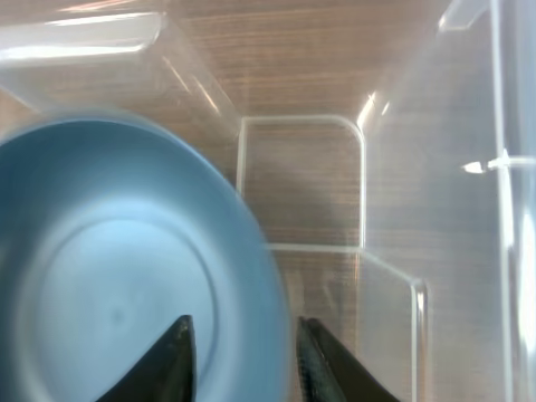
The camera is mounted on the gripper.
Q: Looking through the wrist camera, do I go up or down to face the container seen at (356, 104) head-on?
A: up
Q: Tell me whether the container sits left of the fingers. (yes/no)
A: No
Q: the depth at the container, in centimeters? Number only.
A: 20.6
